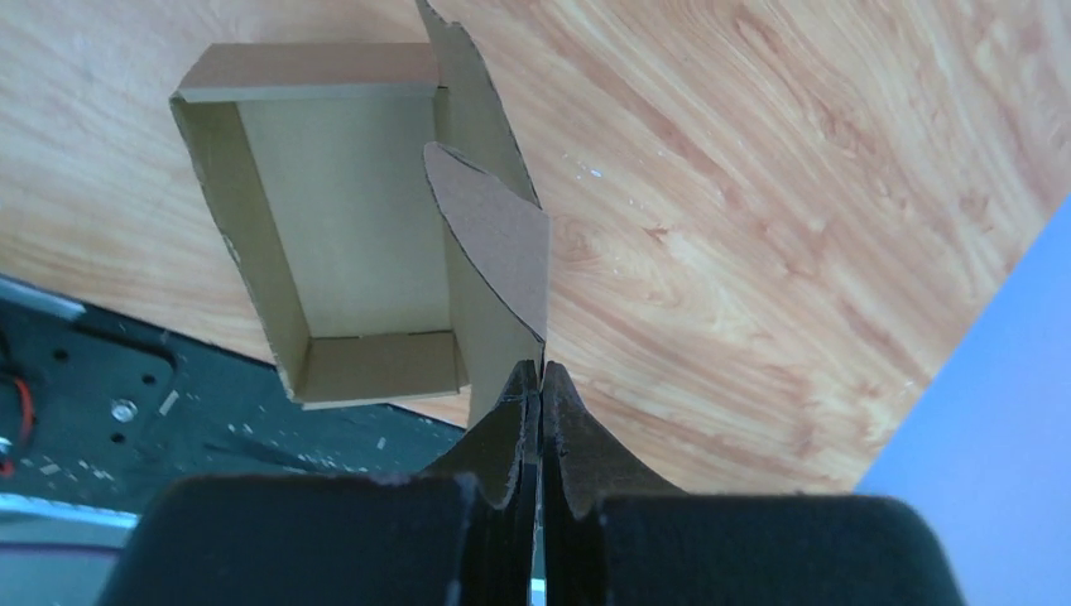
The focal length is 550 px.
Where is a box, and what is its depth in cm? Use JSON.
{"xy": [384, 224], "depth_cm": 31.4}
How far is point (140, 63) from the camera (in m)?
0.259
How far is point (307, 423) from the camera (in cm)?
35.9
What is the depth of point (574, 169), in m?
0.374
